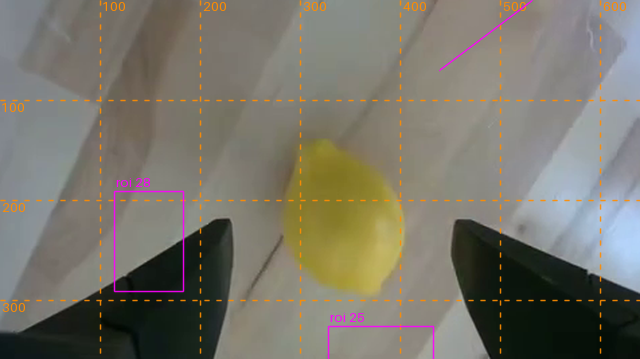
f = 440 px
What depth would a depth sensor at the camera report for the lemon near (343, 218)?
14.6 cm
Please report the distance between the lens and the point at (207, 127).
16.6 cm
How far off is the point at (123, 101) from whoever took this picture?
15.6 cm
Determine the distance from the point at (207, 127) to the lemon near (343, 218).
6.4 cm
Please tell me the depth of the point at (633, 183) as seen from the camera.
22.3 cm
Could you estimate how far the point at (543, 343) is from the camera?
7.4 cm
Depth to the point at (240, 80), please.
16.3 cm
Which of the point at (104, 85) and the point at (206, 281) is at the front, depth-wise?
The point at (206, 281)
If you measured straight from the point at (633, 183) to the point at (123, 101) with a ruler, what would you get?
24.2 cm
